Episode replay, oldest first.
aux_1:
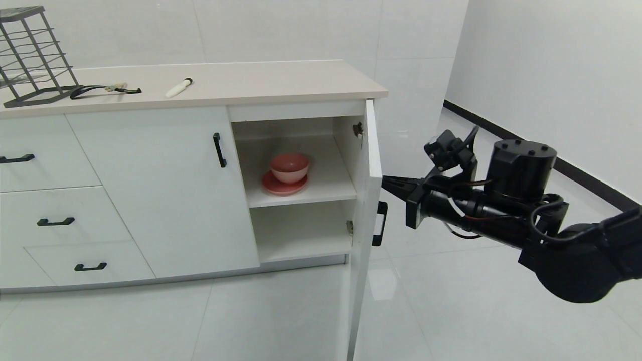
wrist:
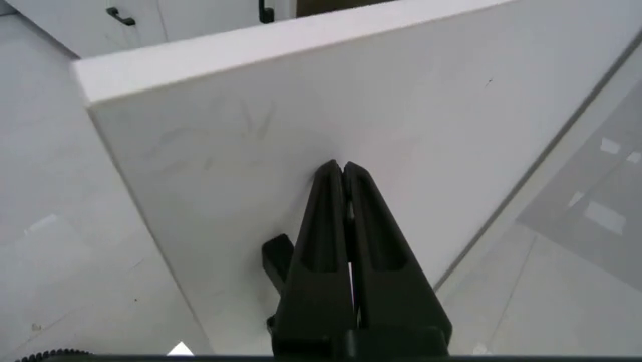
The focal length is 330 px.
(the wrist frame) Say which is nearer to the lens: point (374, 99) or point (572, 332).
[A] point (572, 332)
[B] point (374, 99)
B
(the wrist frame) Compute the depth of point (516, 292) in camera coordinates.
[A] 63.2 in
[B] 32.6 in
B
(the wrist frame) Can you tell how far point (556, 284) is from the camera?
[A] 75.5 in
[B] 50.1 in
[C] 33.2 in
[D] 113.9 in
C
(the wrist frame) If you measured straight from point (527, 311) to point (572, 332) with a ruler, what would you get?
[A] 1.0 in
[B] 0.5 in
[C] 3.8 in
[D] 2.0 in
C
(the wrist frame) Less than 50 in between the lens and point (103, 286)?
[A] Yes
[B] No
A
